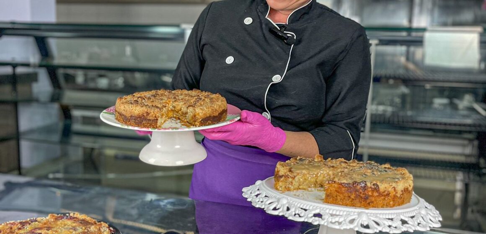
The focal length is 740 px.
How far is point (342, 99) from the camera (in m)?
1.672
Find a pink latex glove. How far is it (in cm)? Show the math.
Location: (249, 133)
Opposite edges: (199, 130), (285, 136)
Apparent size = √((285 − 199)² + (136 − 130)²) = 86 px
Real size ≈ 17.9 cm
Depth = focal length × real size ÷ apparent size = 740 × 17.9 ÷ 86 = 154.0 cm
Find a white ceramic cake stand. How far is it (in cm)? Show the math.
Location: (171, 139)
Opposite edges: (99, 117), (236, 120)
Apparent size = √((236 − 99)² + (120 − 117)²) = 137 px
Real size ≈ 29.1 cm
Depth = focal length × real size ÷ apparent size = 740 × 29.1 ÷ 137 = 157.2 cm
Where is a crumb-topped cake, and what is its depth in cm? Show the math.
Location: (347, 181)
Opposite edges: (275, 171), (412, 190)
Apparent size = √((412 − 275)² + (190 − 171)²) = 138 px
Real size ≈ 26.8 cm
Depth = focal length × real size ÷ apparent size = 740 × 26.8 ÷ 138 = 143.7 cm
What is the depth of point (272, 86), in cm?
170.6
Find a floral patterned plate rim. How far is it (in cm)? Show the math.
Location: (171, 122)
Opposite edges: (102, 120), (239, 118)
Apparent size = √((239 − 102)² + (120 − 118)²) = 137 px
Real size ≈ 28.8 cm
Depth = focal length × real size ÷ apparent size = 740 × 28.8 ÷ 137 = 155.6 cm
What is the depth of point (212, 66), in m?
1.767
